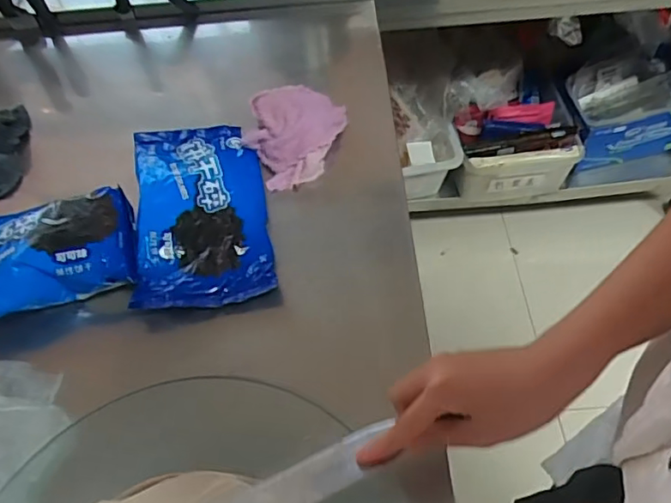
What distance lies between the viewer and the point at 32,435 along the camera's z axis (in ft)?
1.587

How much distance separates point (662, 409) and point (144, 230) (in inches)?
19.82

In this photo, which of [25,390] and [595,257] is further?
[595,257]

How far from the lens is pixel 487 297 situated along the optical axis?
1532mm

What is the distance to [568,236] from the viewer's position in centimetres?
172.2

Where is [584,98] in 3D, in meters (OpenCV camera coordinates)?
(0.634, -0.389, 1.421)

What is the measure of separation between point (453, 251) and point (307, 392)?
112.2cm

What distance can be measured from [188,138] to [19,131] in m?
0.231

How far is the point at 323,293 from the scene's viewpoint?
23.37 inches

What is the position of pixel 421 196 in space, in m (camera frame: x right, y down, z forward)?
(0.227, -0.143, 1.470)

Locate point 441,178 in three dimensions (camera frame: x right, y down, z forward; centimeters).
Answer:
(26.5, -18.4, 139.9)

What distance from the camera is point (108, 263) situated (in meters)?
0.551

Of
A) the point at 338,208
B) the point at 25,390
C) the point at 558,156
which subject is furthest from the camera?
the point at 558,156

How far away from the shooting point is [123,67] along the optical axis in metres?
0.980

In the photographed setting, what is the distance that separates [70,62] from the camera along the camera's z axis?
95.7cm

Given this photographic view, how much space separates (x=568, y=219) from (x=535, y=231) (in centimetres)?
10.0

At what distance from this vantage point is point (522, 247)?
1747mm

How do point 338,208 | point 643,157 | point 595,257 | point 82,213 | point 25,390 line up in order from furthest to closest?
1. point 595,257
2. point 643,157
3. point 338,208
4. point 82,213
5. point 25,390

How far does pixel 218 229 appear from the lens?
61.3 centimetres

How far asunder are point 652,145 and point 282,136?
117.5 cm

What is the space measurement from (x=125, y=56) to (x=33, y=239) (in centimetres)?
52.4

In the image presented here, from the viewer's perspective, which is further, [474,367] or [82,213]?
[82,213]

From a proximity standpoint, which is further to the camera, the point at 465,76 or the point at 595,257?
the point at 595,257
